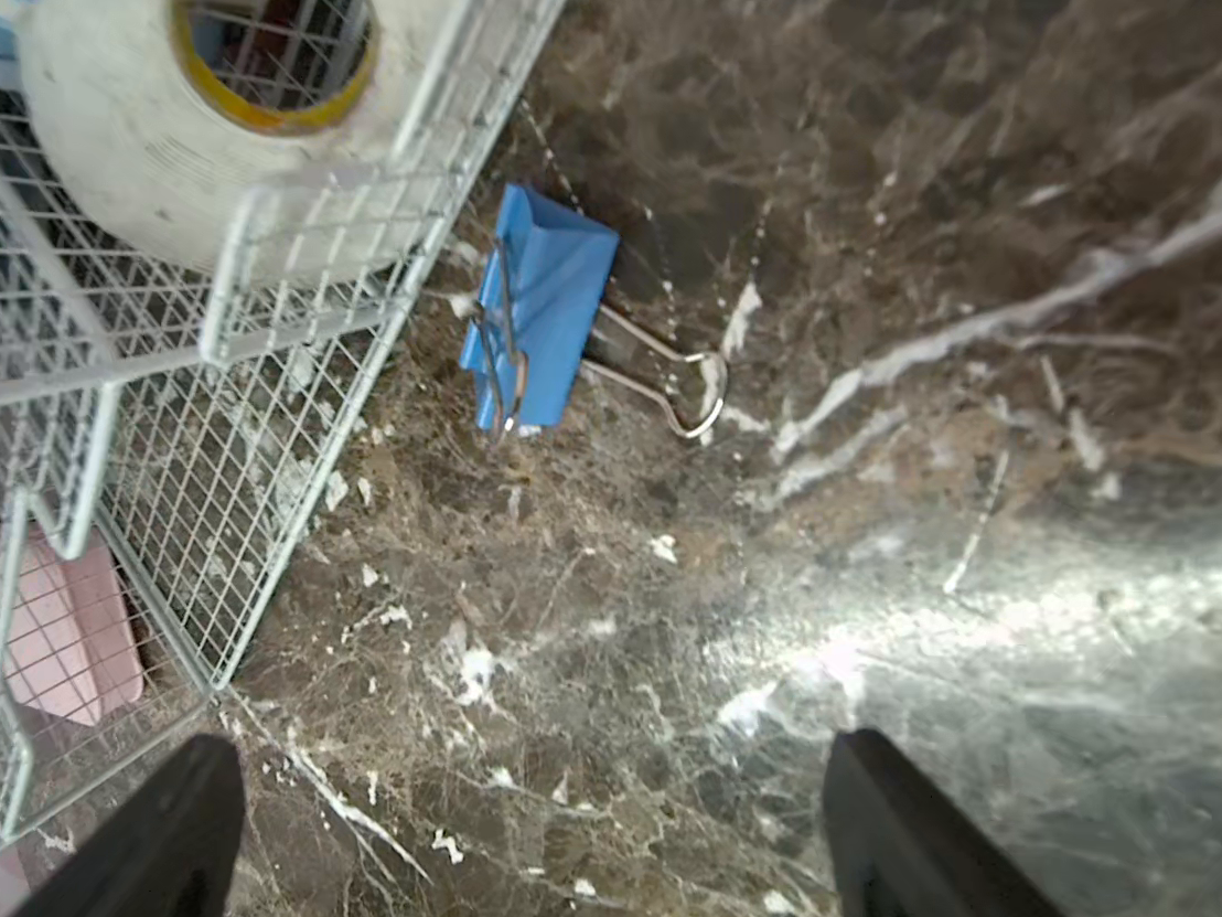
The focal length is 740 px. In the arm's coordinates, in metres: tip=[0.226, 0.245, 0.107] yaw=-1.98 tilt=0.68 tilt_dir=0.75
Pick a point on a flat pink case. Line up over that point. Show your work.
Flat pink case: at (67, 620)
Spot straight below the gripper: (779, 516)
Gap right in the image ~ -0.316 m
Gap up in the image ~ -0.120 m
Image right, in the arm's axes = (cos(yaw), sin(yaw)) = (cos(-1.98), sin(-1.98)) = (-0.398, -0.917)
Image up, in the arm's axes = (-sin(yaw), cos(yaw)) = (0.917, -0.398)
Move = gap right * image right + gap up * image up = -0.316 * (-0.398, -0.917) + (-0.120) * (0.917, -0.398) = (0.016, 0.338) m
Goal = tip + move = (0.226, 0.245) + (0.016, 0.338) = (0.242, 0.583) m
Length of the move = sqrt(0.016**2 + 0.338**2) = 0.338 m
Lined up before moving (within 0.02 m)? 0.338 >= 0.02, so no
